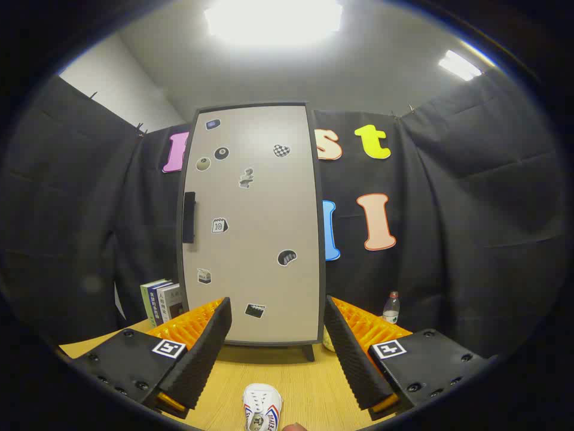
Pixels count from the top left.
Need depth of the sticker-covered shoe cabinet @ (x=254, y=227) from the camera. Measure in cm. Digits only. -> 48.3
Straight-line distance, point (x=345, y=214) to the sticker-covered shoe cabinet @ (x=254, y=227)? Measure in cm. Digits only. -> 58.8
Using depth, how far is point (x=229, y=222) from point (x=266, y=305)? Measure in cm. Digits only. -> 26.4
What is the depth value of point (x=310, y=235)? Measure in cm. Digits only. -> 47.9
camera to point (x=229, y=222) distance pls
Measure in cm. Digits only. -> 48.4
